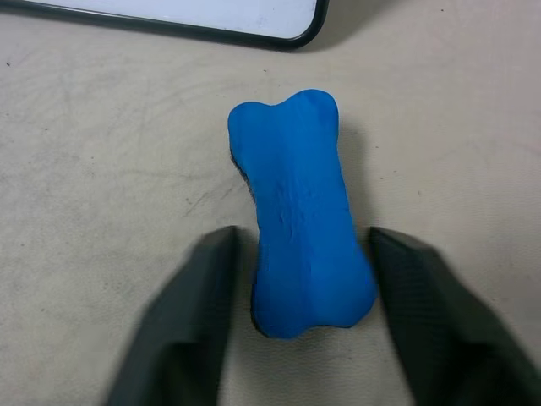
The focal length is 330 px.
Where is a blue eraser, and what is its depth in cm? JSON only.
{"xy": [314, 278], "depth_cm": 8.7}
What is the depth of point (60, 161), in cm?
11.9
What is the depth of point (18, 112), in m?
0.127
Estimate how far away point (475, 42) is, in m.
0.141
